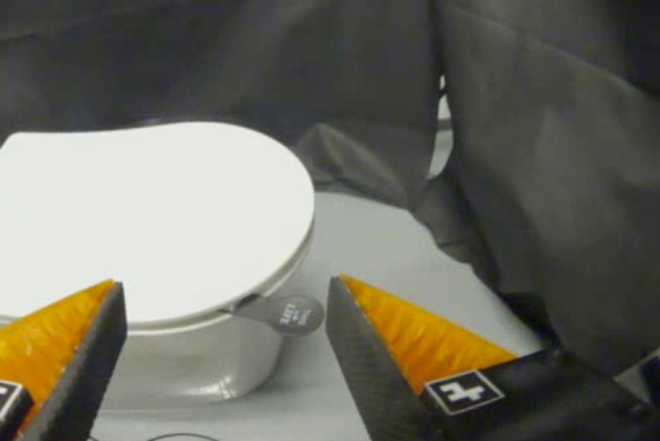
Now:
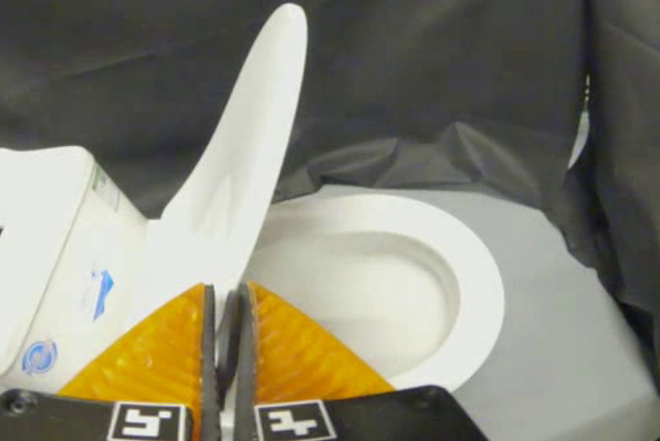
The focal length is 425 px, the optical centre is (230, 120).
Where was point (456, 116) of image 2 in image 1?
[318, 117]
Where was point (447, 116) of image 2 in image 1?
[309, 117]
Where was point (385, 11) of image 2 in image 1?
[245, 7]
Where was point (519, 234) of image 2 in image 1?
[380, 228]
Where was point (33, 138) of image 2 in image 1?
out of view
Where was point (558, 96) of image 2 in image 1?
[413, 93]
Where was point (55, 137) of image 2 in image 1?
out of view
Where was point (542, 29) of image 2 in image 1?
[398, 26]
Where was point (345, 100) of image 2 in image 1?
[205, 93]
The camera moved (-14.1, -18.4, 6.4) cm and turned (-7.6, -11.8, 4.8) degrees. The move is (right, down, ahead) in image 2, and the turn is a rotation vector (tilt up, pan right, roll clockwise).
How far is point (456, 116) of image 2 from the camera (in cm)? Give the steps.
Same point in image 1: (318, 117)
Lens distortion: too large to triangulate
Depth ~ 99.0 cm
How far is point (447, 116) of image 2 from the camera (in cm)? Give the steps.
Same point in image 1: (309, 117)
Lens distortion: too large to triangulate
Depth ~ 100.4 cm
